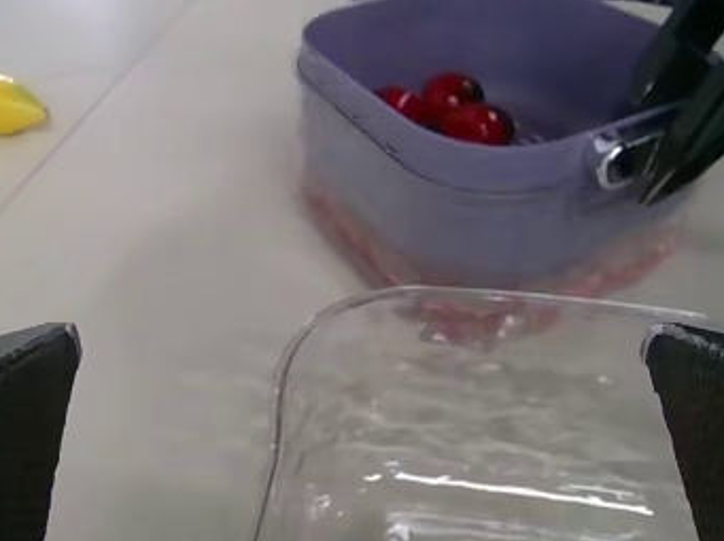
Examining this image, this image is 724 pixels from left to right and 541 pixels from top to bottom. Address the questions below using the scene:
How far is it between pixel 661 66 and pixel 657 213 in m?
0.056

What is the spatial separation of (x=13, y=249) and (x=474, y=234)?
204 mm

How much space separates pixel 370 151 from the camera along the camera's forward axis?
0.308 meters

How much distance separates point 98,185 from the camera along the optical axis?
0.403 m

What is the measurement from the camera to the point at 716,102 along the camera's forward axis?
0.912ft

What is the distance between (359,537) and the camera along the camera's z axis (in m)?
0.257

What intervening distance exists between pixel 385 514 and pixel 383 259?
0.360ft

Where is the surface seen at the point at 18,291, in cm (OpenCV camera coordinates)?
(-14.4, 0.9, 33.8)

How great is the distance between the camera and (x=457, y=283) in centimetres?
31.5

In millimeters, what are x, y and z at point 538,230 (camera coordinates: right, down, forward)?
(60, -14, 295)

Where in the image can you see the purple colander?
(497, 130)

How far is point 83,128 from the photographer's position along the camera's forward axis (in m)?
0.444

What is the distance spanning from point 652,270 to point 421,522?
0.169 metres

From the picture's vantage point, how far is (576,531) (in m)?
0.266

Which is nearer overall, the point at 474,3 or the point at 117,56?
the point at 474,3

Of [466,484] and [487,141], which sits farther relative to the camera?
[487,141]

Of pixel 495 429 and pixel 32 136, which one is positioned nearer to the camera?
pixel 495 429

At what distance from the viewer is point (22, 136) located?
1.428ft
